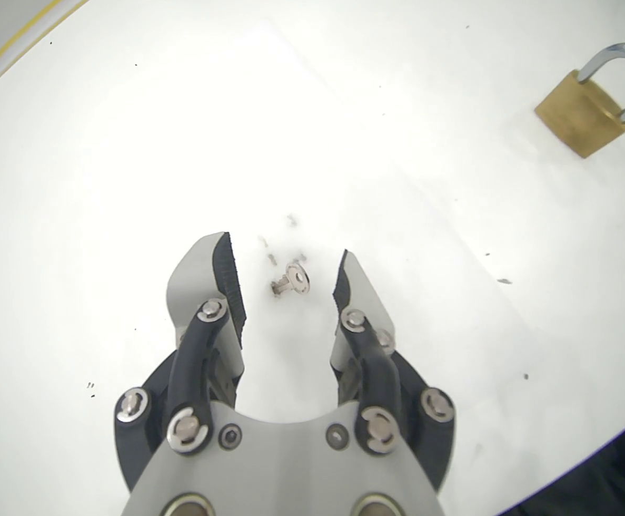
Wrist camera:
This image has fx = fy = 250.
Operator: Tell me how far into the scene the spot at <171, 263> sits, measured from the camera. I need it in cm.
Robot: 17.0 cm
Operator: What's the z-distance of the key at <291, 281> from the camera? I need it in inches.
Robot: 6.1 in
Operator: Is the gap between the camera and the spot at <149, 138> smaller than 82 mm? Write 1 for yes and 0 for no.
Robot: 0
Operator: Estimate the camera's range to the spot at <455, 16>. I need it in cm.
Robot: 18.7 cm
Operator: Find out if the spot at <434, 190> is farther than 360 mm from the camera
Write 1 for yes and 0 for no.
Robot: 0
